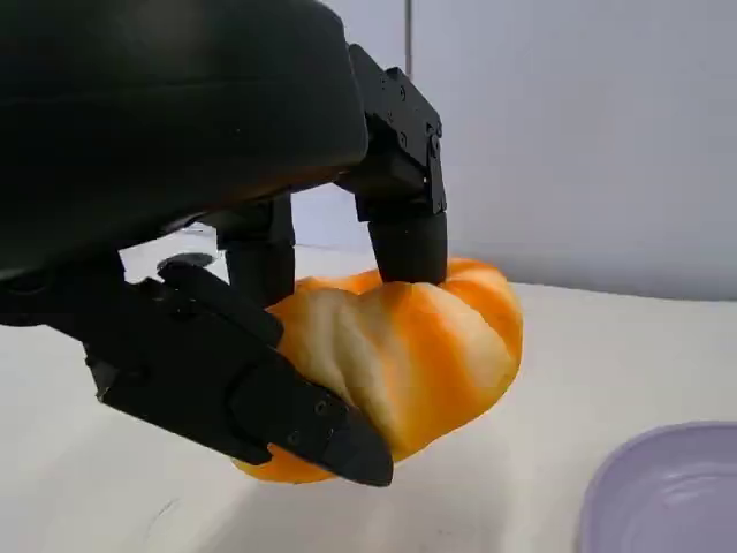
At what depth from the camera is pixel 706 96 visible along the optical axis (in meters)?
0.330

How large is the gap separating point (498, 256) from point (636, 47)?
7.92 inches

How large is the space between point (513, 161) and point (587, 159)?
2.38 inches

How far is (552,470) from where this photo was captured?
0.785ft

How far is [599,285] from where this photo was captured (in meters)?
0.428

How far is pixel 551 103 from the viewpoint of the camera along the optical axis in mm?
365

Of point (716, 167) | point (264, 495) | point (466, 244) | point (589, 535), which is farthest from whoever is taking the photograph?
point (466, 244)

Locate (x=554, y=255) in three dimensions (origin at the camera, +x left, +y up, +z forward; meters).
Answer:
(-0.169, 0.022, 0.427)

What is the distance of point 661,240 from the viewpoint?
39.1 cm

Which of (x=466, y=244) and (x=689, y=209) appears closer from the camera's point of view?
(x=689, y=209)

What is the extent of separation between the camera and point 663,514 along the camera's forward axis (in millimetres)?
203

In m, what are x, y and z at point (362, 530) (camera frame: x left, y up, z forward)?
(0.006, -0.117, 0.209)

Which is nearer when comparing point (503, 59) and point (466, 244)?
point (503, 59)

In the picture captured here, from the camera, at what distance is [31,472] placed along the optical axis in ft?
0.787

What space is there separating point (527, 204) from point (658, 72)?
13.7cm

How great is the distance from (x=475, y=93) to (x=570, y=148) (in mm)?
92

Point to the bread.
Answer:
[404,347]

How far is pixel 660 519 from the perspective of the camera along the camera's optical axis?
0.659ft
